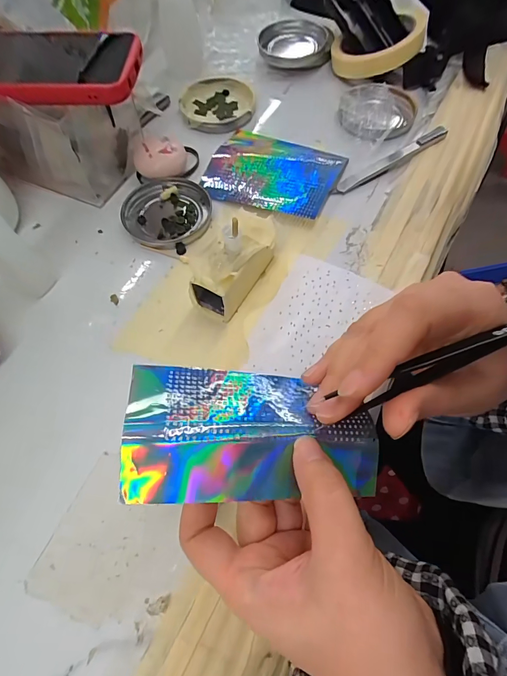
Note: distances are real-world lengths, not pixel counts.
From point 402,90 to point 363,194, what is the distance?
0.545 feet

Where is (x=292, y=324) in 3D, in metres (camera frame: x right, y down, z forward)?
(0.031, -0.006, 0.276)

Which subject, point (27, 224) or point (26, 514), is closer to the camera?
point (26, 514)

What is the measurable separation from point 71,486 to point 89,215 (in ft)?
0.81

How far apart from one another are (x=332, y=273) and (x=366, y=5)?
0.35 meters

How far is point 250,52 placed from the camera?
0.48 meters

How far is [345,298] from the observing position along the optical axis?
287 millimetres

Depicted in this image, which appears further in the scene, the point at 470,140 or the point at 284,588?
the point at 470,140

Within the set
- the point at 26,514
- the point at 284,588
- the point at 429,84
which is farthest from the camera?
the point at 429,84

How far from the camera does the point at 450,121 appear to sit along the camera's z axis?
1.296 ft

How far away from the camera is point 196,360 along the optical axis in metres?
0.26

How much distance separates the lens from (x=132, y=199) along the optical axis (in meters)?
0.35

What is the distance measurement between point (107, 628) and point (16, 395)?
0.559 ft

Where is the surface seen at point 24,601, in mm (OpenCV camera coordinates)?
(-133, 154, 179)

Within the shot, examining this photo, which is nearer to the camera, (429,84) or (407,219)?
(407,219)

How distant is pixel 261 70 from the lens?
46.0 centimetres

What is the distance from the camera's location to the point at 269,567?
0.14 meters

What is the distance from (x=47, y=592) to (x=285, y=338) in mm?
225

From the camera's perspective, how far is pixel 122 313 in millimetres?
290

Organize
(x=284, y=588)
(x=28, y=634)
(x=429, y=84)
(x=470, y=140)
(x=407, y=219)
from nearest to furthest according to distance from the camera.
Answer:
1. (x=284, y=588)
2. (x=28, y=634)
3. (x=407, y=219)
4. (x=470, y=140)
5. (x=429, y=84)

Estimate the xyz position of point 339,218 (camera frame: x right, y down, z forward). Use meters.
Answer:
(0.079, -0.101, 0.335)

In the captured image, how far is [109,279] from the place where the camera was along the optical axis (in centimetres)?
30.9

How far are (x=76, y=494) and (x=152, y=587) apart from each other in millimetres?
78
